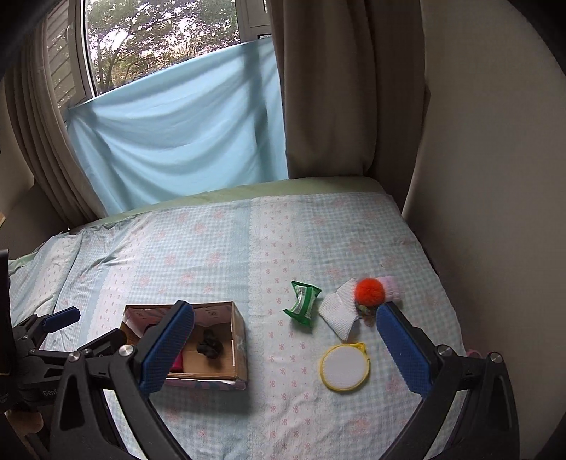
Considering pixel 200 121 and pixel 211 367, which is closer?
pixel 211 367

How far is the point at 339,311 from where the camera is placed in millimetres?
439

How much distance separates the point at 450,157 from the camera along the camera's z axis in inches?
19.95

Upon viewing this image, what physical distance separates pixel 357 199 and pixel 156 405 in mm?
849

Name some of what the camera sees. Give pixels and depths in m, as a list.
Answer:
- bed [198, 247]: 0.636 m
- green packet [302, 301]: 0.443 m
- orange pompom [369, 291]: 0.430 m
- folded white cloth [338, 311]: 0.442 m

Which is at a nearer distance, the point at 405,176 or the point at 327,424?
the point at 327,424

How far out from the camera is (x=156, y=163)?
35.13 inches

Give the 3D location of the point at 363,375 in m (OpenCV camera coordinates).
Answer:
(0.158, 0.263, 0.346)

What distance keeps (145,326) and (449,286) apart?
3.155ft

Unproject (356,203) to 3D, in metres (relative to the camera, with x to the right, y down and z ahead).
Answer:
(0.248, -0.126, 0.696)

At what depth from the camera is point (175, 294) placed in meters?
0.53

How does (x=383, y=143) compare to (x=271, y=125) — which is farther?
(x=271, y=125)

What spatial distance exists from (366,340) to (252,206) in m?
0.55

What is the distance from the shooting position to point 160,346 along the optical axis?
74 millimetres

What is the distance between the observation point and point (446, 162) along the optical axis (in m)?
0.53

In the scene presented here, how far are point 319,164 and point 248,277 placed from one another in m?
0.52

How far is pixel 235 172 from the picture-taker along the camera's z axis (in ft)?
3.27

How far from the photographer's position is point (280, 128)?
2.836 feet
